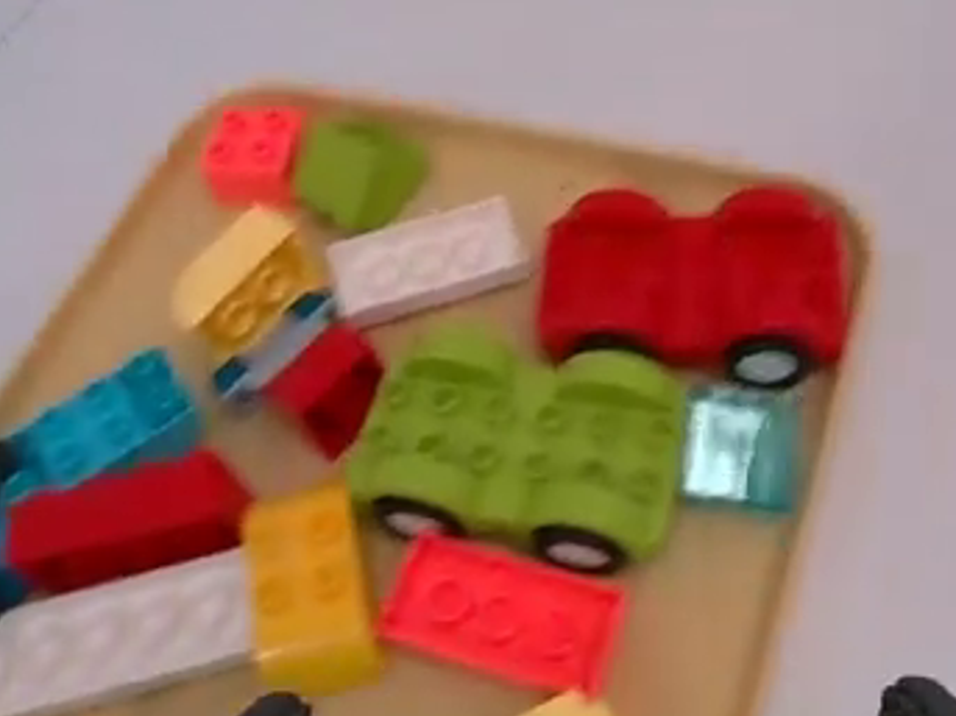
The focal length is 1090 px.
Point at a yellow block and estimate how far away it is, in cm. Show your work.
Location: (310, 586)
Edge pixels: (286, 499), (326, 692)
Size in pixels = √((326 - 286)² + (692 - 499)²) = 197 px
Physical size ≈ 5.6 cm
Depth = focal length · physical size / size in pixels = 1090 · 5.6 / 197 = 31.0 cm
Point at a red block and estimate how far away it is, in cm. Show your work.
Location: (508, 611)
Edge pixels: (394, 583), (612, 649)
Size in pixels = √((612 - 394)² + (649 - 583)²) = 228 px
Physical size ≈ 6.5 cm
Depth = focal length · physical size / size in pixels = 1090 · 6.5 / 228 = 31.1 cm
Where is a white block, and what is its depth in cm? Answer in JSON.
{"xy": [433, 263], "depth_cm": 36.9}
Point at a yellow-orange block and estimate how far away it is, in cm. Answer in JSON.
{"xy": [246, 277], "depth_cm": 35.6}
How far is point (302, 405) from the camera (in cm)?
32.7
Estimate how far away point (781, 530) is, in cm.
31.6
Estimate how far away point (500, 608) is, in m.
0.302
